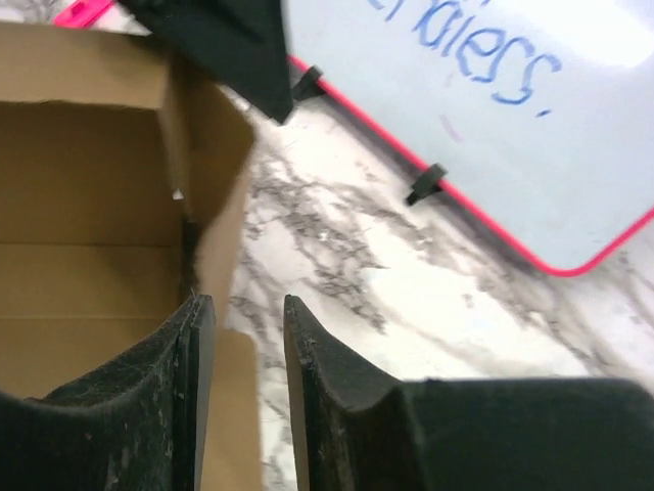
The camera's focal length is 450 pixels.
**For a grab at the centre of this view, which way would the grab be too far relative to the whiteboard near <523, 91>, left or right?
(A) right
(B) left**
(B) left

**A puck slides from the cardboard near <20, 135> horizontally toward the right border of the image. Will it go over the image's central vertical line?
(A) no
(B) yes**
(B) yes

